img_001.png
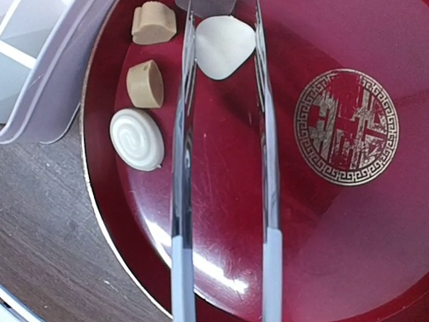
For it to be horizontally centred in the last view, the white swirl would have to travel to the right.
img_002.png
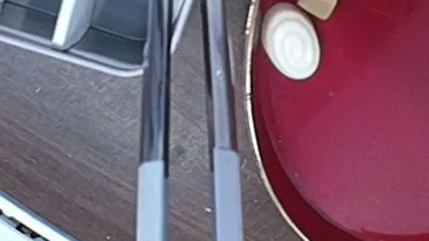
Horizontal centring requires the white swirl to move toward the left.
